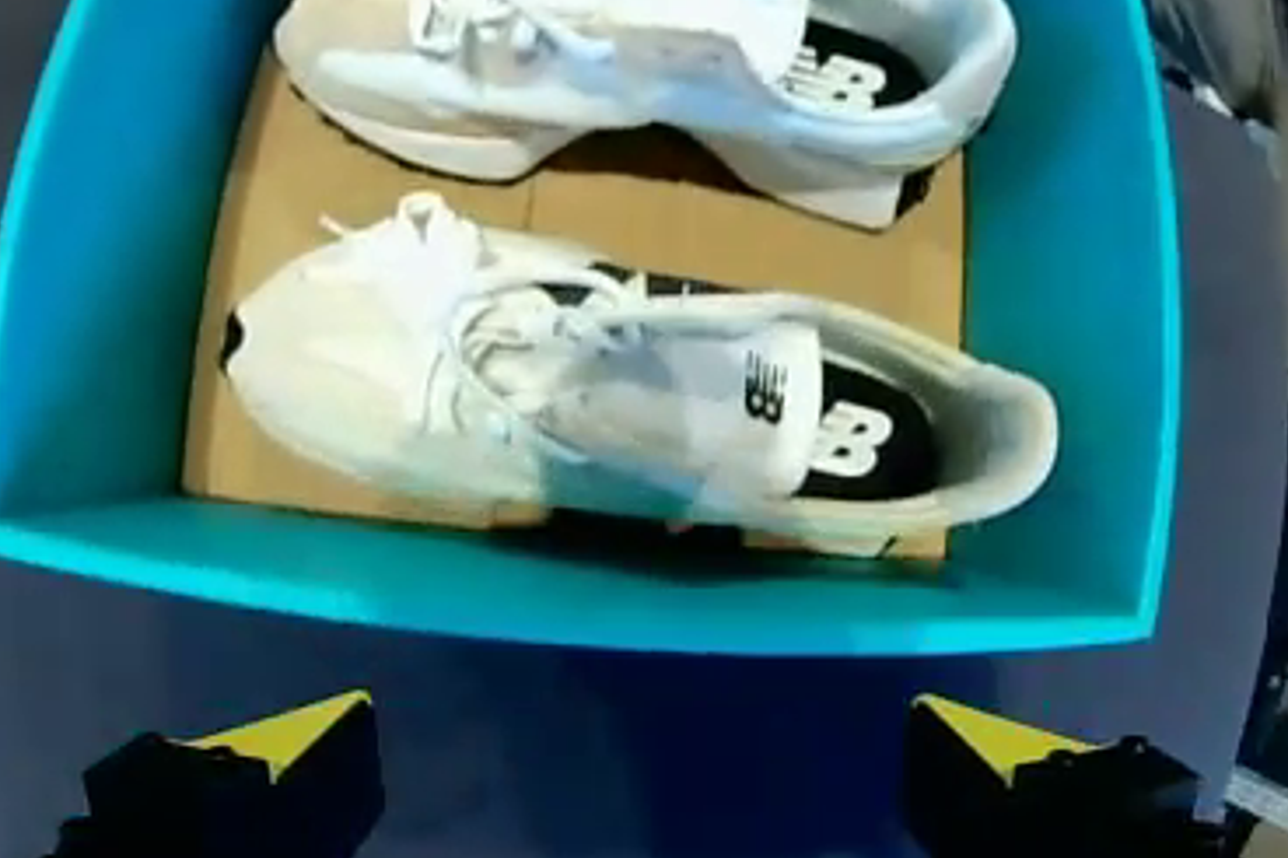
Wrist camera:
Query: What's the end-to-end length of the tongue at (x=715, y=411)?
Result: approx. 78 mm
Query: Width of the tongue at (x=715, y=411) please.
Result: approx. 43 mm
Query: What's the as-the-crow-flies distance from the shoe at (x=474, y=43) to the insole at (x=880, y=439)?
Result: approx. 209 mm
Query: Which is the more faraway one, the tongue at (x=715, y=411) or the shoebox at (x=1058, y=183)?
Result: the shoebox
